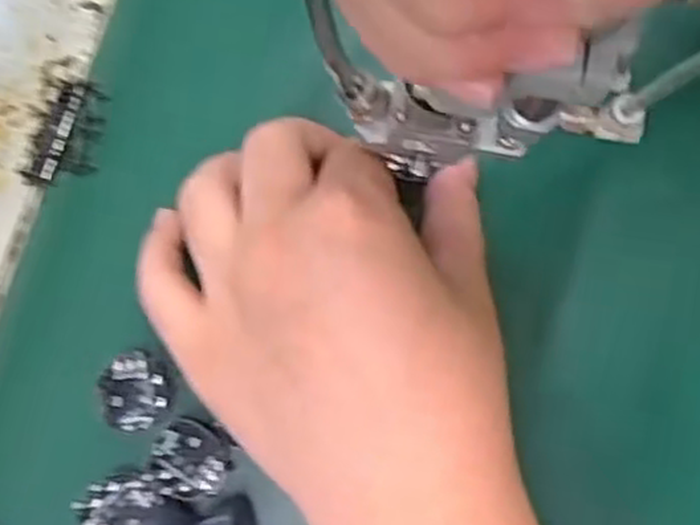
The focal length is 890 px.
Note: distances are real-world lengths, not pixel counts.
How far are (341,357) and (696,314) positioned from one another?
0.18 m

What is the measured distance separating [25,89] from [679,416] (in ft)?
0.94

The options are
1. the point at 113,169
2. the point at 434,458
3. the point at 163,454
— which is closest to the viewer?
the point at 434,458

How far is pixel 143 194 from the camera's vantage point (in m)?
0.34

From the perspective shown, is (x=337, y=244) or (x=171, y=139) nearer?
(x=337, y=244)

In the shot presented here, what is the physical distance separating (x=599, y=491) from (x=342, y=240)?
0.17 meters

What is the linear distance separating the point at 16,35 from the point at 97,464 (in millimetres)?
172

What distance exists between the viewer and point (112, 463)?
32.8cm

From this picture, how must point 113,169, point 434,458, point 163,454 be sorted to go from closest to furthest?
point 434,458
point 163,454
point 113,169

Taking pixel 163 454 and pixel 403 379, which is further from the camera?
pixel 163 454

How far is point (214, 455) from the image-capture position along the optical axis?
31.0cm

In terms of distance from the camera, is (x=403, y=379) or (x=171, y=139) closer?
(x=403, y=379)

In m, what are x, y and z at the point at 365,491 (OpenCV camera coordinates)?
(0.004, 0.061, 0.239)

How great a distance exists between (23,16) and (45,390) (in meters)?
0.15

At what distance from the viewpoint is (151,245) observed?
0.988 feet

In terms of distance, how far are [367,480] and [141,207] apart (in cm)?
15.8

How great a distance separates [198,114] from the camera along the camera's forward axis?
354 millimetres

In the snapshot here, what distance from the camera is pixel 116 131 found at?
344mm

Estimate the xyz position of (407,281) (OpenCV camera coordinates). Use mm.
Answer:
(16, 5, 247)

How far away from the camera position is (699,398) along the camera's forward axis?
1.147ft

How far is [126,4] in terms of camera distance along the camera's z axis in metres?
0.35

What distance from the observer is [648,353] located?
35.7 centimetres

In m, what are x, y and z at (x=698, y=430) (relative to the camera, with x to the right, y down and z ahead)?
(0.133, 0.064, 0.346)
